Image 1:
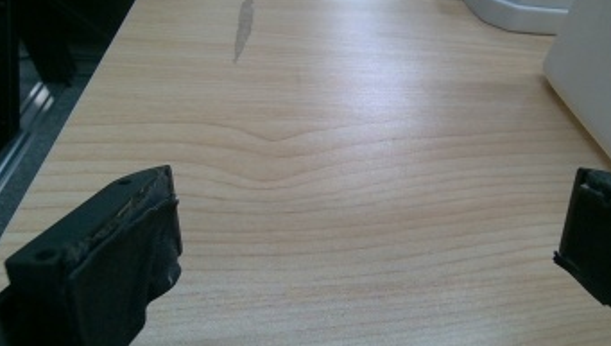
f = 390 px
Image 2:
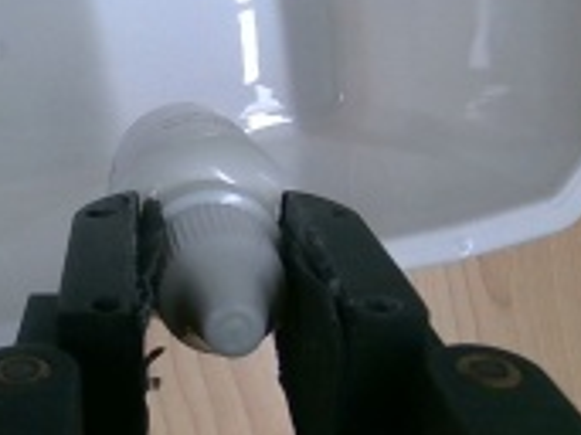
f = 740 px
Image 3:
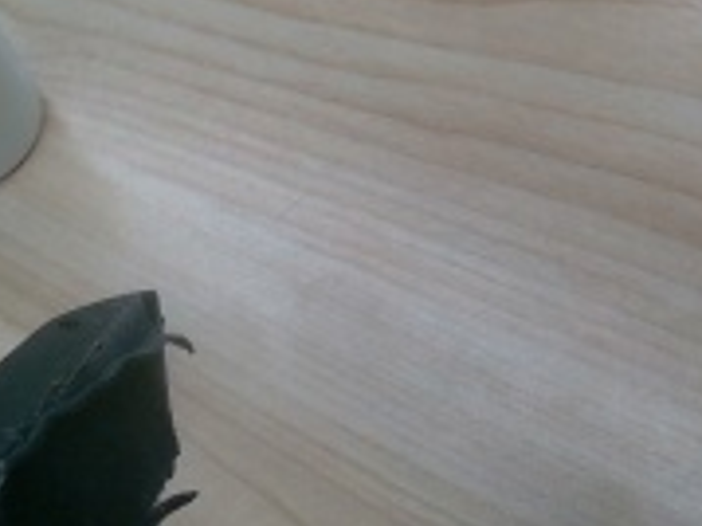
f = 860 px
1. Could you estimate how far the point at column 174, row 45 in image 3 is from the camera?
around 17.6 cm
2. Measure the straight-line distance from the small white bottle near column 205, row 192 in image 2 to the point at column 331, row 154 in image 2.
around 14.0 cm
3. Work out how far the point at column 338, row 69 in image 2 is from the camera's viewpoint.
around 27.0 cm
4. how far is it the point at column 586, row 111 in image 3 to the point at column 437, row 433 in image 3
around 7.1 cm
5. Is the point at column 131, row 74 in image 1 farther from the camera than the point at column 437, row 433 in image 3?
yes
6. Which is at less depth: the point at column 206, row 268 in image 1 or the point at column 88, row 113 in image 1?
the point at column 206, row 268 in image 1
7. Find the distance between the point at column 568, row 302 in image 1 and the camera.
around 14.7 cm
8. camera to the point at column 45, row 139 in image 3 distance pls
around 16.9 cm
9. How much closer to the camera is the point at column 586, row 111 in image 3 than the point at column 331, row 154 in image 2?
8.2 cm
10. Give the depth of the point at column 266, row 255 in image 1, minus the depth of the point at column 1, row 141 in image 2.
-9.1 cm
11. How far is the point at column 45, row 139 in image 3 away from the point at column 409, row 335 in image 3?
around 7.9 cm
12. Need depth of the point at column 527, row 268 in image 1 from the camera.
around 15.7 cm
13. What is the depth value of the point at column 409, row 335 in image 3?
around 15.0 cm
